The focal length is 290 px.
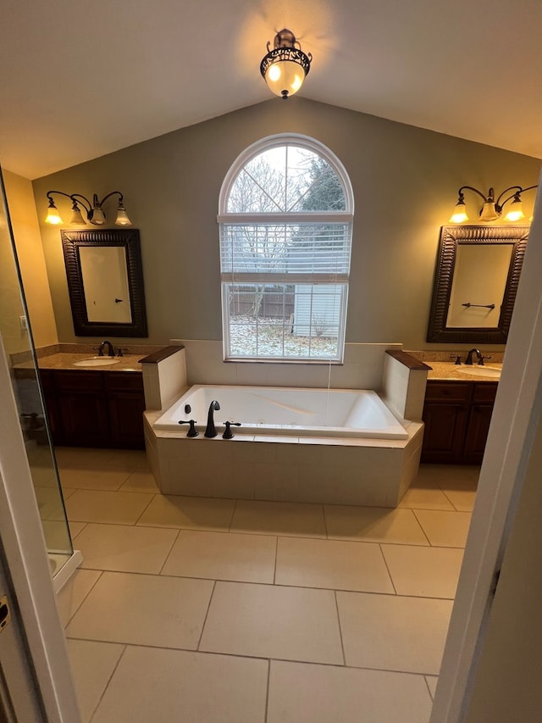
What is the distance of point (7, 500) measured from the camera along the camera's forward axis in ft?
1.73

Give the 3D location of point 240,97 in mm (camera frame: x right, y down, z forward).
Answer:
(-240, -2047, 2271)

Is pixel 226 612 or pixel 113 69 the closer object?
pixel 226 612

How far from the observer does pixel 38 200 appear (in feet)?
8.90

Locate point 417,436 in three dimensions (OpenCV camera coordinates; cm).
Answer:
(107, 55, 215)

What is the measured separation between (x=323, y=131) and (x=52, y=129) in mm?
2055

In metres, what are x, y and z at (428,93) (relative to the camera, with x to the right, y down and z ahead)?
(1.07, -1.81, 1.98)

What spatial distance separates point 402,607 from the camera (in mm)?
1390

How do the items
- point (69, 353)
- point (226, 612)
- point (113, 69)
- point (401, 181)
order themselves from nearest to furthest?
point (226, 612) → point (113, 69) → point (401, 181) → point (69, 353)

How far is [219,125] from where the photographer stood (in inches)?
97.4

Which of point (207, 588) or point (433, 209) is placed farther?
point (433, 209)

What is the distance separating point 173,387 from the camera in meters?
2.69

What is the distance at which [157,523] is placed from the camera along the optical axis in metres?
1.86

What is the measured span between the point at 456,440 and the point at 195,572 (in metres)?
2.18

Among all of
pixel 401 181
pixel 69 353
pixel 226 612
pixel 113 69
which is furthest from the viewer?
pixel 69 353

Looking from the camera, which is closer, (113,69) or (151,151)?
(113,69)

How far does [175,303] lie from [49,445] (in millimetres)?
1649

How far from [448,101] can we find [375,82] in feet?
1.69

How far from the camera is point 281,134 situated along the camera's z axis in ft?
8.08

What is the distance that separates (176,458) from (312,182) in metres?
2.55

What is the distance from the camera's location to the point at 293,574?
153cm

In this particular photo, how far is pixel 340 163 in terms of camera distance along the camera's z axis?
2.50 m

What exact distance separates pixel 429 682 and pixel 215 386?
233cm
